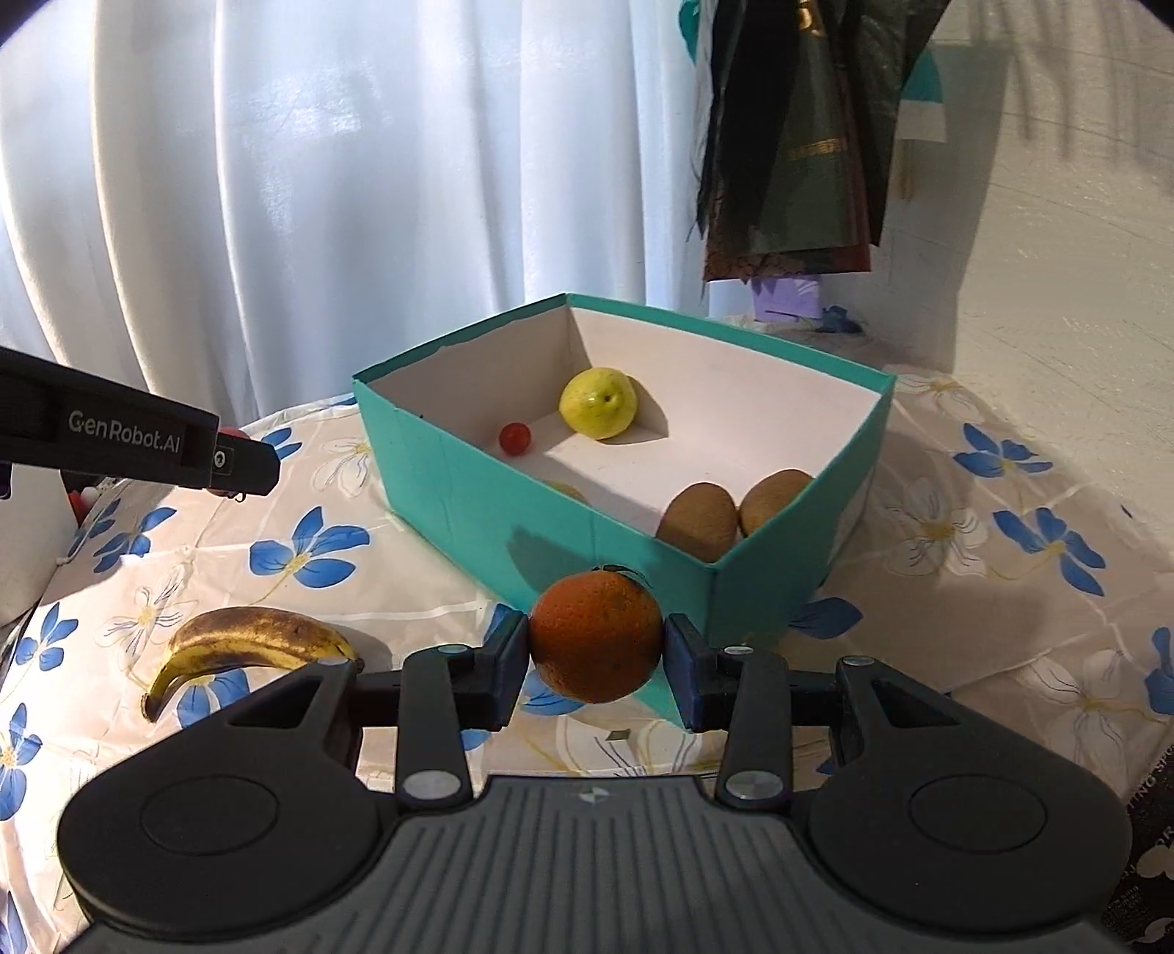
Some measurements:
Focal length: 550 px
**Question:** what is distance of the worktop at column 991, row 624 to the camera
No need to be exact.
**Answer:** 26 cm

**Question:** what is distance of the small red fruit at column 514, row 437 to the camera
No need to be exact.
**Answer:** 44 cm

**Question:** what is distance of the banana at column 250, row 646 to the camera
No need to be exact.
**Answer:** 27 cm

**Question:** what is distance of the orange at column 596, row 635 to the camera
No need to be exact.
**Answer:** 12 cm

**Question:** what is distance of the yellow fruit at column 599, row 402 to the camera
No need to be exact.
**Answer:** 42 cm

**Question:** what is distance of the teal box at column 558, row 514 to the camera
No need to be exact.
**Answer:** 22 cm

